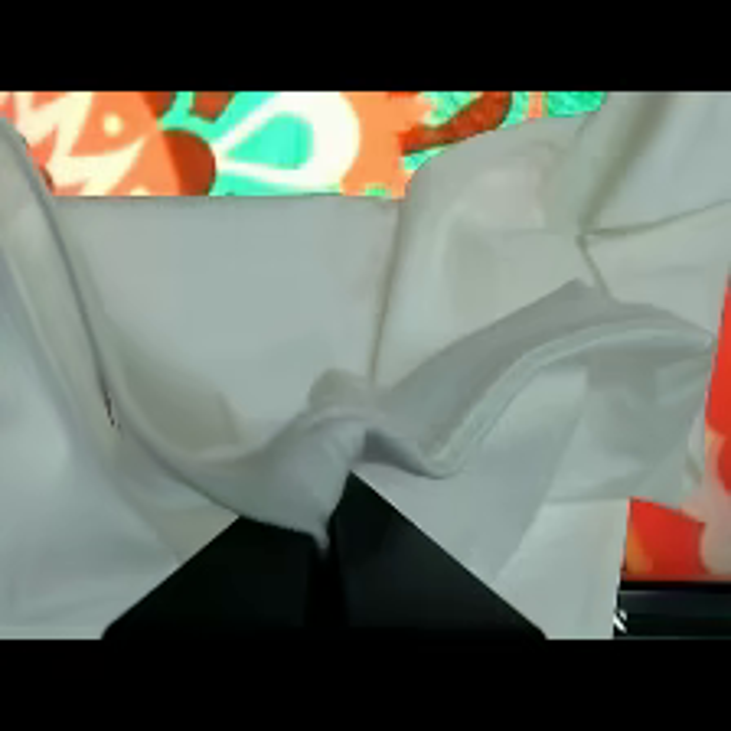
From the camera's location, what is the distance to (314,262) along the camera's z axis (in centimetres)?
29.0

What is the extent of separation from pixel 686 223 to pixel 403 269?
10.8 cm

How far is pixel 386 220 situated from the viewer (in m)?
0.291

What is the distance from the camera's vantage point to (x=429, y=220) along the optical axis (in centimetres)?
28.5

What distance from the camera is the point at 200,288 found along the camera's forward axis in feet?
0.949

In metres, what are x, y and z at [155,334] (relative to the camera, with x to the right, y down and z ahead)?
(-0.062, -0.027, 0.286)

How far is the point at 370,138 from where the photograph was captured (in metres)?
0.291

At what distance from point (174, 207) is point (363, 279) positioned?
7.9cm

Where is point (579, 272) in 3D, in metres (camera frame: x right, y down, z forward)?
(0.100, -0.051, 0.285)

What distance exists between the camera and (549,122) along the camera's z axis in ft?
0.929

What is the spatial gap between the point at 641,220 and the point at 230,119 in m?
0.163

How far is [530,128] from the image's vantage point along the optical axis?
0.284 metres

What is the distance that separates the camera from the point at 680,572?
33.1cm

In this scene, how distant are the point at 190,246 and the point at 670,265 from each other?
18.4 cm

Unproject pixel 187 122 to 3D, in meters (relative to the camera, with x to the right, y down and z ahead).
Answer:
(-0.050, -0.110, 0.291)

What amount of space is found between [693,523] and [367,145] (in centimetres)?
21.2

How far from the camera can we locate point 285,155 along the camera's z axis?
29.3 cm

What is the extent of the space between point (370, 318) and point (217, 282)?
0.061m
